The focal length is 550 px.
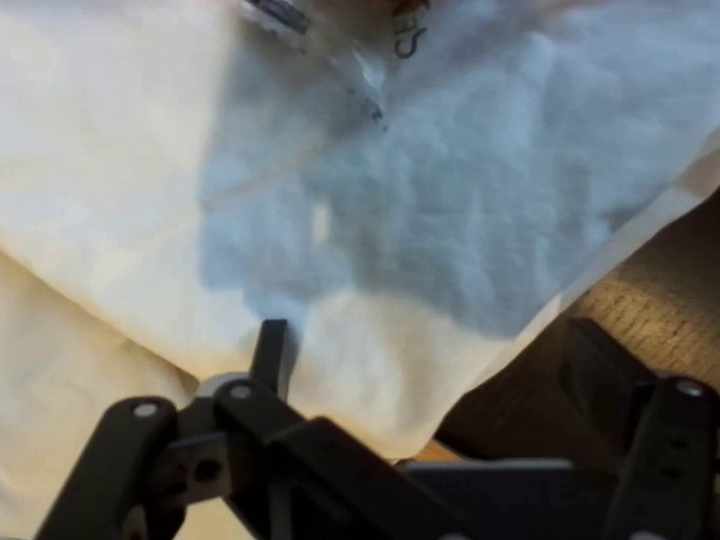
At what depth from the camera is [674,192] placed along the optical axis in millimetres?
136

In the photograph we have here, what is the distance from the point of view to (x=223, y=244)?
0.154m

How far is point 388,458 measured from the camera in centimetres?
16.2

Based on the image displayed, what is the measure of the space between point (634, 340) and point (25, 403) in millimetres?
219

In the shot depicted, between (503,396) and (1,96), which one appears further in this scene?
(503,396)

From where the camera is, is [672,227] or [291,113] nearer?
[291,113]

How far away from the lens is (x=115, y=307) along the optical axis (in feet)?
0.501

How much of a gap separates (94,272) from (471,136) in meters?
0.108

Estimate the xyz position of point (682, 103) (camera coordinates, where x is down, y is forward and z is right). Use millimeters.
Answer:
(-37, 127, 71)

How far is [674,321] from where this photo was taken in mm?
204

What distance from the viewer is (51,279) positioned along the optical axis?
0.490ft

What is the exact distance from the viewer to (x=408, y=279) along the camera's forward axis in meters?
0.147

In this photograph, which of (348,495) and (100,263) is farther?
(100,263)

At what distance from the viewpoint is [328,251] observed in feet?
0.495

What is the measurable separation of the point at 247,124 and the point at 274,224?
0.028 metres

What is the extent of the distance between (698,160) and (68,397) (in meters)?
0.198

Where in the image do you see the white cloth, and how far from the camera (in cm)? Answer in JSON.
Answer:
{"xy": [381, 233], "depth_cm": 14.7}

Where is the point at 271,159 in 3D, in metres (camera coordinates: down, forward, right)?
(-0.030, 0.149, -0.024)
